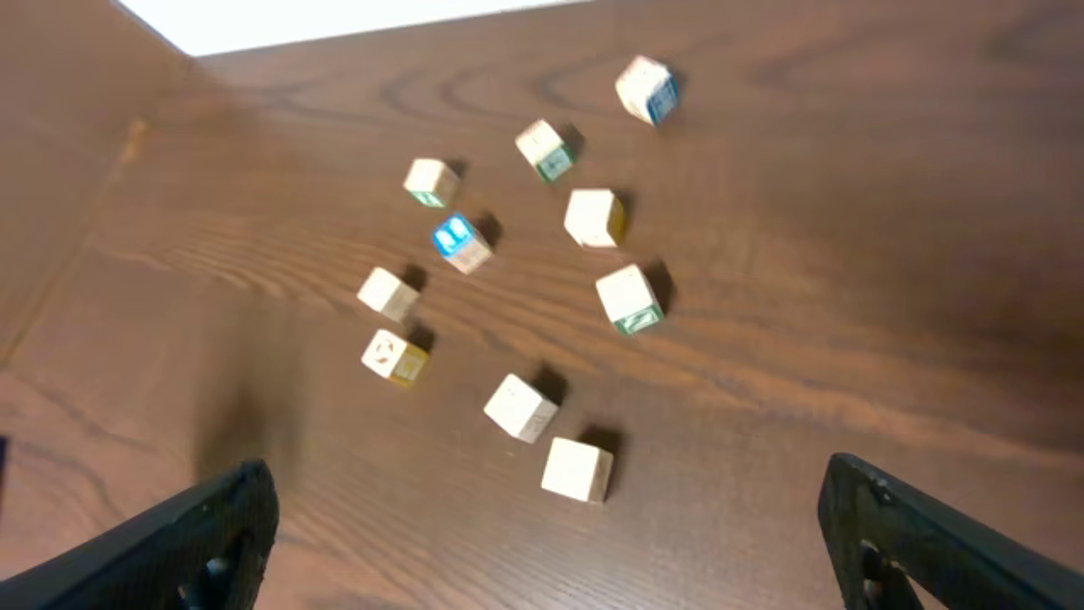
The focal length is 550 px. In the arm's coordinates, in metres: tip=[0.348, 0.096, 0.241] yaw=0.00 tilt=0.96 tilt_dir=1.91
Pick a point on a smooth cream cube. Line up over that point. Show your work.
Smooth cream cube: pixel (578, 465)
Spot straight below the gripper: (737, 550)
Error right in the image: about -0.079 m
Error up in the image: about 0.046 m
Image right, in the arm's axes = (cos(yaw), sin(yaw)) = (cos(0.00), sin(0.00)) = (1.000, 0.000)
Image up, in the arm's axes = (-sin(yaw), cos(yaw)) = (0.000, 1.000)
Move = error right * image right + error up * image up = -0.079 * (1.000, 0.000) + 0.046 * (0.000, 1.000) = (-0.079, 0.046) m
New position = tip + move = (0.348, 0.096) + (-0.079, 0.046) = (0.269, 0.142) m
Length of the move = sqrt((-0.079)^2 + 0.046^2) = 0.091 m
Lined up before the move (within 0.02 m)? 0.091 >= 0.02, so no
